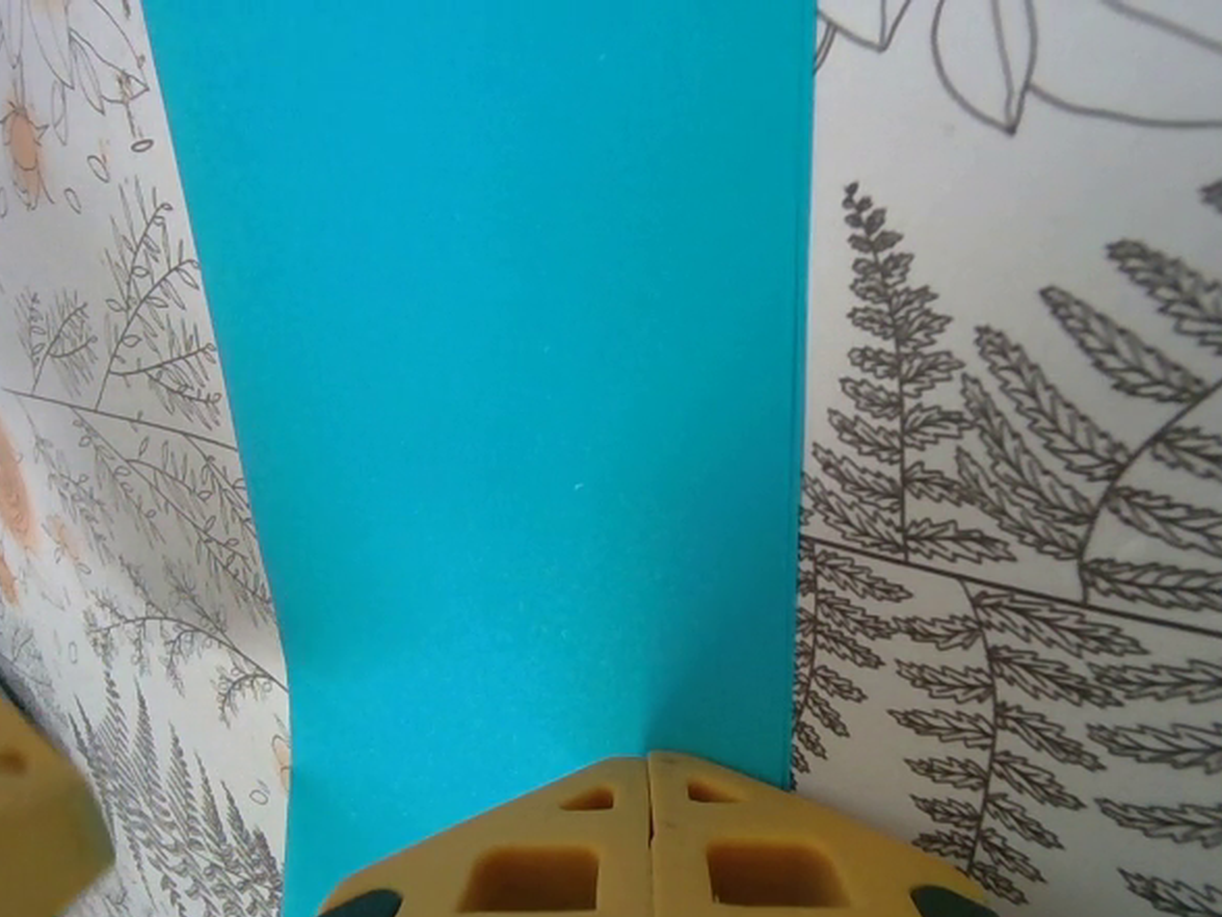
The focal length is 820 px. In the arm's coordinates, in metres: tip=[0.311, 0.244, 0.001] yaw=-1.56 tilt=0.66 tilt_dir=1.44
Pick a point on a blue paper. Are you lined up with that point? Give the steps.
Blue paper: at (499, 229)
Going straight down, the gripper lands at: (659, 794)
Gap right in the image: about -0.019 m
Gap up in the image: about 0.061 m
Image right, in the arm's axes = (cos(yaw), sin(yaw)) = (cos(-1.56), sin(-1.56)) = (0.011, -1.000)
Image up, in the arm's axes = (-sin(yaw), cos(yaw)) = (1.000, 0.011)
Move = gap right * image right + gap up * image up = -0.019 * (0.011, -1.000) + 0.061 * (1.000, 0.011) = (0.061, 0.020) m
Goal = tip + move = (0.311, 0.244) + (0.061, 0.020) = (0.372, 0.264) m
Length of the move = sqrt(0.061^2 + 0.020^2) = 0.064 m
Lined up (within 0.02 m)? 0.064 >= 0.02, so no
